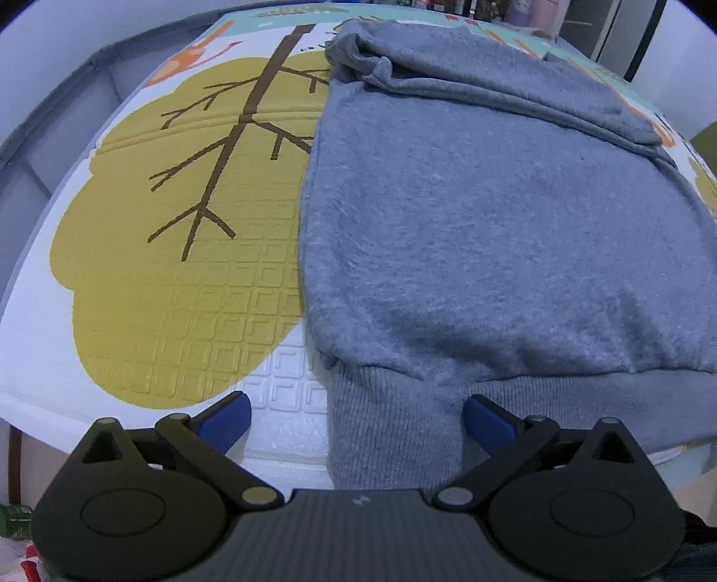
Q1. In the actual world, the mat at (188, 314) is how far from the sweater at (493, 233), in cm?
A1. 18.7 cm

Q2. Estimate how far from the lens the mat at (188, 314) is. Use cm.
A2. 17.2 cm

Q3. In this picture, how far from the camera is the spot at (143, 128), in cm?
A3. 26.8 cm

